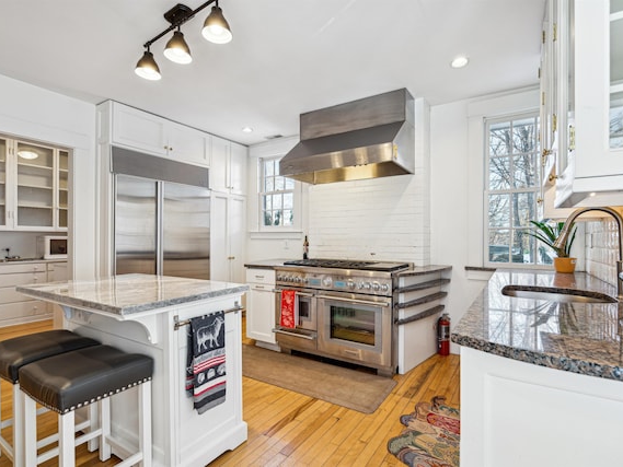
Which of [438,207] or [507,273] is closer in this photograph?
[507,273]

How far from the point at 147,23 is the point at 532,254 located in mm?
3686

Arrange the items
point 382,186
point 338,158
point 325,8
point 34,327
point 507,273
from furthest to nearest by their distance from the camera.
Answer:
point 34,327
point 382,186
point 338,158
point 507,273
point 325,8

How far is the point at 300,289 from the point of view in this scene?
317 centimetres

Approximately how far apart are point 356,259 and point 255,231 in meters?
1.91

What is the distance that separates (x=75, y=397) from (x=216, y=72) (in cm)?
257

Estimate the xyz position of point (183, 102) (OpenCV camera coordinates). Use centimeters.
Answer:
(-136, -140, 344)

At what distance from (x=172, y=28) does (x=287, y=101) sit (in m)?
1.43

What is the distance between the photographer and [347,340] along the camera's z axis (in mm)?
2921

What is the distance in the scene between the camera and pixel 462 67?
2.66 meters

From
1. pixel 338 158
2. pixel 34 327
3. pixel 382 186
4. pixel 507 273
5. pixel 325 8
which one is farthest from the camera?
pixel 34 327

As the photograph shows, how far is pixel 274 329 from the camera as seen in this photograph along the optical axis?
10.9 feet

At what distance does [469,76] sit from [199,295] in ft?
9.38

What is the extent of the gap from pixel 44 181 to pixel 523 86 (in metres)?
6.33

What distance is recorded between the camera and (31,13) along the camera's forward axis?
211 cm

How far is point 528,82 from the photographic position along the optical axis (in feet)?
9.41

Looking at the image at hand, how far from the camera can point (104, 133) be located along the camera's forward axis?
3.42 meters

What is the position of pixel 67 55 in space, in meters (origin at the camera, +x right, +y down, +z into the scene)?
(-1.93, -1.41, 2.58)

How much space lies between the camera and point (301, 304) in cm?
318

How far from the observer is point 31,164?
186 inches

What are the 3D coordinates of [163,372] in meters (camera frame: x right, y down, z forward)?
(-0.72, 0.68, 1.59)

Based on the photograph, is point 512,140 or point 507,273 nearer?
point 507,273

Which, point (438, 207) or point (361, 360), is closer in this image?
point (361, 360)
